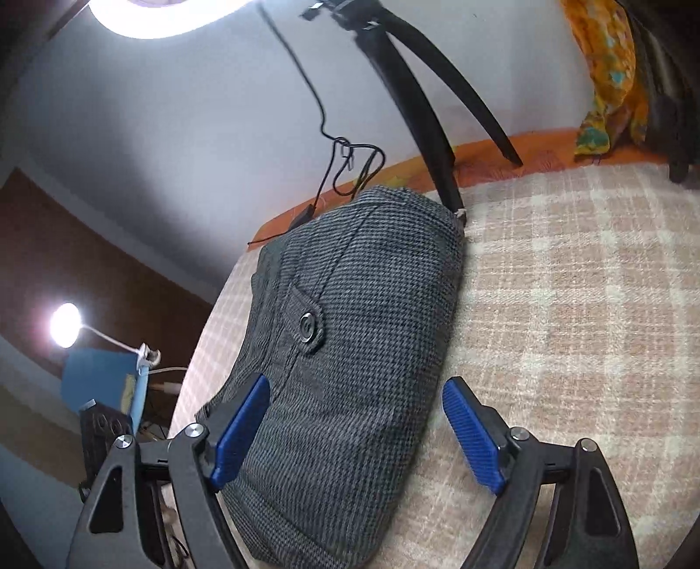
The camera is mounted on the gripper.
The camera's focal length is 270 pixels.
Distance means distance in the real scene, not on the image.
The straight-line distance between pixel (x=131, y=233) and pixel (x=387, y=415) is 1699 millimetres.
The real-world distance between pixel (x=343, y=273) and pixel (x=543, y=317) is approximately 113 millimetres.
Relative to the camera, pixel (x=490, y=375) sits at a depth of 124 millimetres.
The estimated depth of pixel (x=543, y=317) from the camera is 117 millimetres.
